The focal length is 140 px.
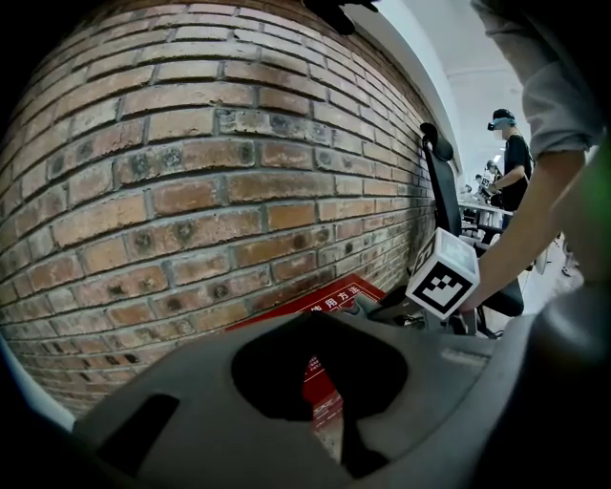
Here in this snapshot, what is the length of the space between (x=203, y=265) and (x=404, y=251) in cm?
86.3

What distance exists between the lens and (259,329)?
69mm

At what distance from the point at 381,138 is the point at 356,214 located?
297 mm

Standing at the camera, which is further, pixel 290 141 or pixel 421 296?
pixel 290 141

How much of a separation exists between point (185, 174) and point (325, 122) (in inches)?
12.07

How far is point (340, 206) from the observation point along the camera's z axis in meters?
0.363

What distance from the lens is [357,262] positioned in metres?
0.465

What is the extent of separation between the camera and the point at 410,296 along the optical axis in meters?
0.149

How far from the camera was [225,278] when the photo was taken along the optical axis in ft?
0.808

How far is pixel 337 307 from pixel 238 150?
36.1 centimetres

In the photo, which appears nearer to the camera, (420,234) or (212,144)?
(212,144)

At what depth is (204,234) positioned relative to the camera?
21.0 cm

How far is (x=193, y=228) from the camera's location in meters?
0.198

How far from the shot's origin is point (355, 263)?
0.461m

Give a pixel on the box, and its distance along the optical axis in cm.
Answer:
(334, 295), 33.0 cm

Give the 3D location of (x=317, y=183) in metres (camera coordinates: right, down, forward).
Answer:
(0.021, -0.132, 0.307)

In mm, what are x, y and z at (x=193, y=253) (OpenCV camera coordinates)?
(-193, 18, 205)

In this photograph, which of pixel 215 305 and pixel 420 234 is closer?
pixel 215 305
